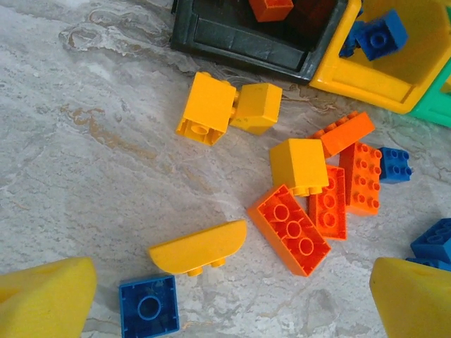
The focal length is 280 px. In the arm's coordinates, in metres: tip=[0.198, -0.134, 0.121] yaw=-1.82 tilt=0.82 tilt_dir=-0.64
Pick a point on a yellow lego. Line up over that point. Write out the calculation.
Yellow lego: at (184, 255)
Spot straight below the gripper: (182, 264)
Offset right in the image ≈ 0.001 m
Offset up in the image ≈ 0.005 m
Image right, in the arm's axes = (cos(yaw), sin(yaw)) = (cos(-1.82), sin(-1.82)) = (-0.247, -0.969)
Image up, in the arm's axes = (-sin(yaw), cos(yaw)) = (0.969, -0.247)
Move = offset right × image right + offset up × image up = 0.001 × (-0.247, -0.969) + 0.005 × (0.969, -0.247) = (0.005, -0.002) m
New position = tip + move = (0.198, -0.134) + (0.005, -0.002) = (0.203, -0.136) m
Length of the move = √(0.005² + (-0.002)²) = 0.005 m
Lined up before moving (within 0.02 m)? 0.005 < 0.02, so yes
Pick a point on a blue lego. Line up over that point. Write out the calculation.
Blue lego: at (148, 301)
Spot straight below the gripper: (182, 264)
Offset right in the image ≈ -0.016 m
Offset up in the image ≈ -0.022 m
Image right, in the arm's axes = (cos(yaw), sin(yaw)) = (cos(-1.82), sin(-1.82)) = (-0.247, -0.969)
Image up, in the arm's axes = (-sin(yaw), cos(yaw)) = (0.969, -0.247)
Move = offset right × image right + offset up × image up = -0.016 × (-0.247, -0.969) + (-0.022) × (0.969, -0.247) = (-0.017, 0.021) m
New position = tip + move = (0.198, -0.134) + (-0.017, 0.021) = (0.181, -0.113) m
Length of the move = √((-0.017)² + 0.021²) = 0.027 m
Lined up before moving (within 0.02 m)? 0.027 ≥ 0.02, so no
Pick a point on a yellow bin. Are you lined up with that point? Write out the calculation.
Yellow bin: at (392, 82)
Spot straight below the gripper: (182, 264)
Offset right in the image ≈ 0.185 m
Offset up in the image ≈ 0.160 m
Image right, in the arm's axes = (cos(yaw), sin(yaw)) = (cos(-1.82), sin(-1.82)) = (-0.247, -0.969)
Image up, in the arm's axes = (-sin(yaw), cos(yaw)) = (0.969, -0.247)
Move = offset right × image right + offset up × image up = 0.185 × (-0.247, -0.969) + 0.160 × (0.969, -0.247) = (0.109, -0.219) m
New position = tip + move = (0.198, -0.134) + (0.109, -0.219) = (0.307, -0.353) m
Length of the move = √(0.109² + (-0.219)²) = 0.245 m
Lined up (within 0.02 m)? 0.245 ≥ 0.02, so no
